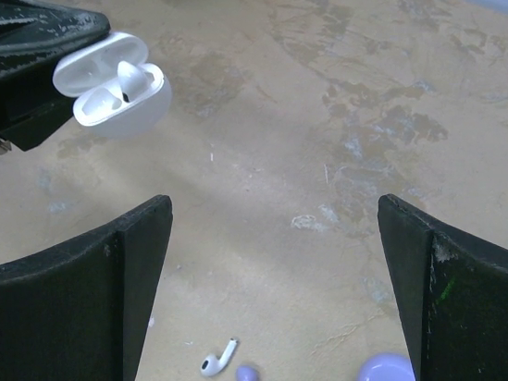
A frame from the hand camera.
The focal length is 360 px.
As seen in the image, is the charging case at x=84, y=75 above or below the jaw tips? Above
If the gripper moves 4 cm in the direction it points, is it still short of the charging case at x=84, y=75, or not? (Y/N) Y
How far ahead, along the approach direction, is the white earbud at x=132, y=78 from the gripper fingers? Approx. 6.0 cm
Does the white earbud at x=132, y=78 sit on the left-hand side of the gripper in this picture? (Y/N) Y
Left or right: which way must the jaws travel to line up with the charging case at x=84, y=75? Left
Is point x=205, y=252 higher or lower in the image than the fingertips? Lower
